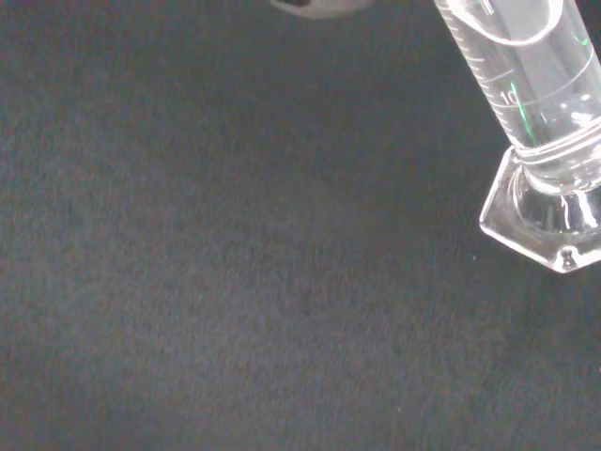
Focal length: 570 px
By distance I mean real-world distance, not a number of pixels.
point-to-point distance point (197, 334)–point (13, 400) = 3.8 inches.
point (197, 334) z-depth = 10.7 inches.
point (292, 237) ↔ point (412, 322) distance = 2.7 inches.
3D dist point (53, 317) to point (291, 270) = 4.5 inches.
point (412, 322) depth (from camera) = 10.5 inches.
